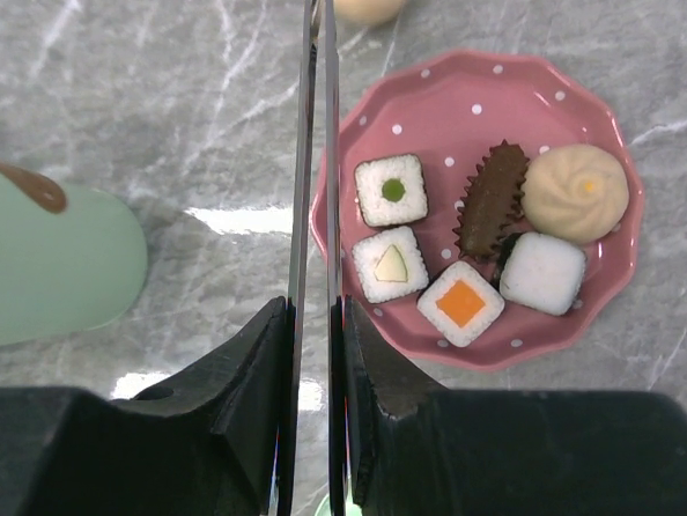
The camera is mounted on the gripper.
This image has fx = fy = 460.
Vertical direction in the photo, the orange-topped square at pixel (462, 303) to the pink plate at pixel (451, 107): up.
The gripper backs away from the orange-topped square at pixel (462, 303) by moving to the left.
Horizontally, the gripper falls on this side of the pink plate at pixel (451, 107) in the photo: left
